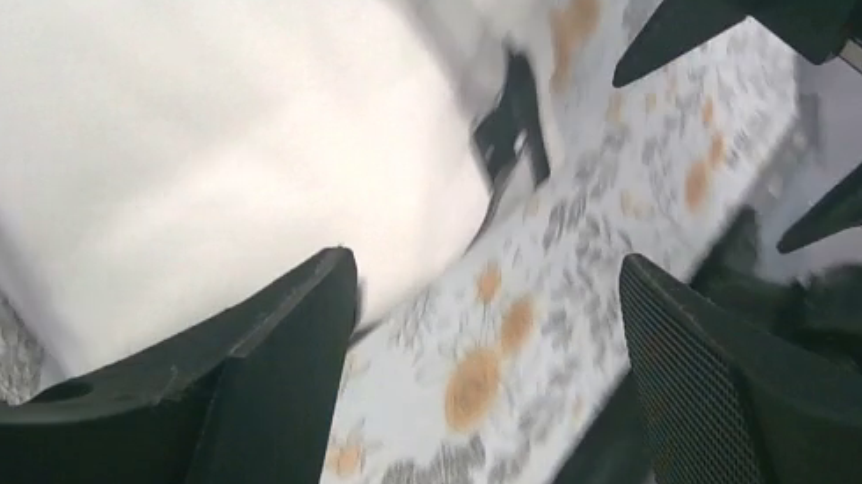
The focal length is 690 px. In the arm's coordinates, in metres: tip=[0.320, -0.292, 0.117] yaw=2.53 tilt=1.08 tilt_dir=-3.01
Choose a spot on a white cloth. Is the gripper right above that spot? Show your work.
White cloth: at (182, 106)
Spot straight below the gripper: (209, 196)
Error right in the image ≈ -0.006 m
Error up in the image ≈ 0.028 m
Image right, in the arm's axes = (cos(yaw), sin(yaw)) = (cos(2.53), sin(2.53)) = (-0.819, 0.574)
Image up, in the arm's axes = (-sin(yaw), cos(yaw)) = (-0.574, -0.819)
Move = error right × image right + error up × image up = -0.006 × (-0.819, 0.574) + 0.028 × (-0.574, -0.819) = (-0.011, -0.026) m
Goal = tip + move = (0.320, -0.292) + (-0.011, -0.026) = (0.309, -0.318) m
Distance to move = √((-0.011)² + (-0.026)²) = 0.028 m
Lined up (within 0.02 m)? 0.028 ≥ 0.02, so no
